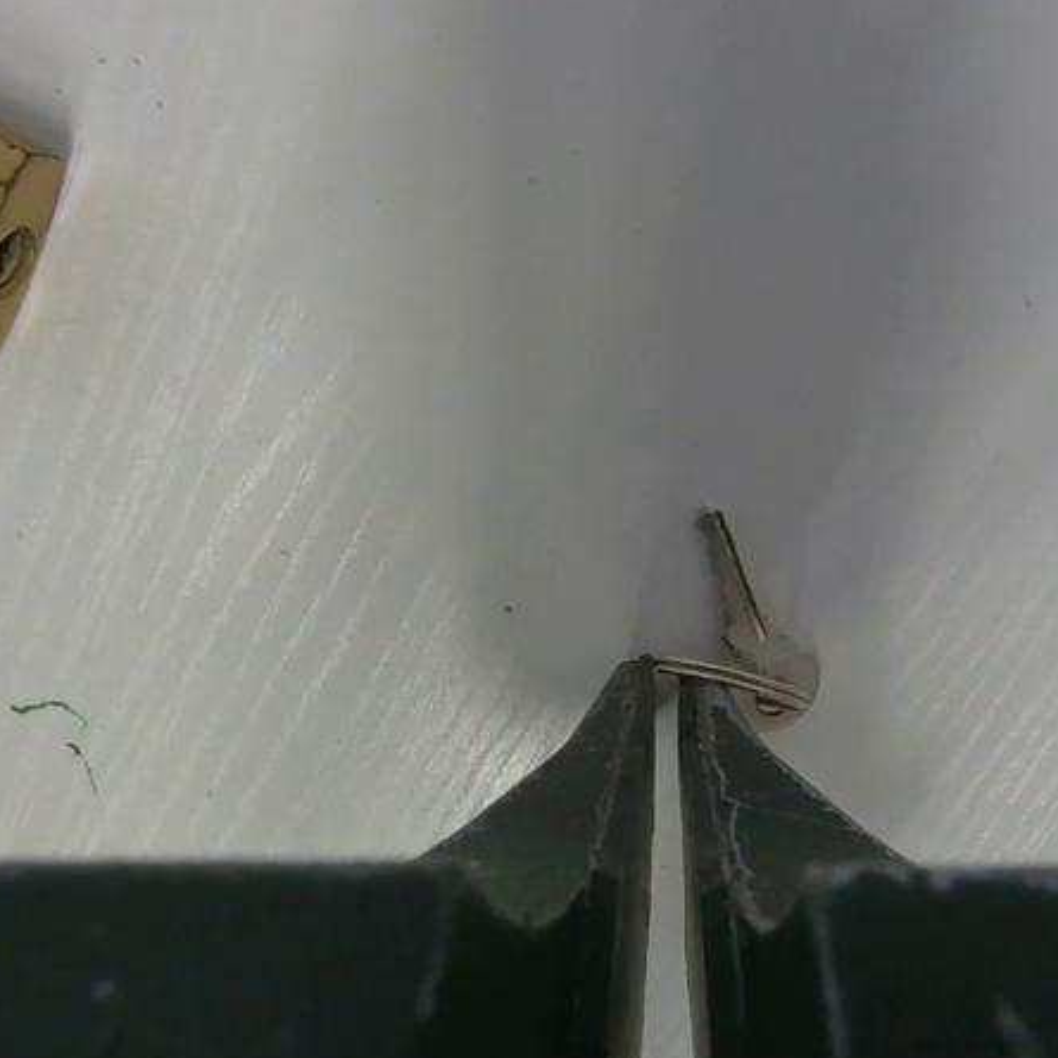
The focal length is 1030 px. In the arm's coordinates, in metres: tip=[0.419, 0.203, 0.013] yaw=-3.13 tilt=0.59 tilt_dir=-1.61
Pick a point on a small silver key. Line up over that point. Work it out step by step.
Small silver key: at (733, 583)
Spot straight below the gripper: (663, 669)
Offset right in the image ≈ 0.010 m
Offset up in the image ≈ 0.014 m
Image right, in the arm's axes = (cos(yaw), sin(yaw)) = (cos(-3.13), sin(-3.13)) = (-1.000, -0.012)
Image up, in the arm's axes = (-sin(yaw), cos(yaw)) = (0.012, -1.000)
Move = offset right · image right + offset up · image up = 0.010 · (-1.000, -0.012) + 0.014 · (0.012, -1.000) = (-0.010, -0.014) m
Goal = tip + move = (0.419, 0.203) + (-0.010, -0.014) = (0.409, 0.189) m
Length of the move = √((-0.010)² + (-0.014)²) = 0.017 m
Already lined up (within 0.02 m)? 0.017 < 0.02, so yes
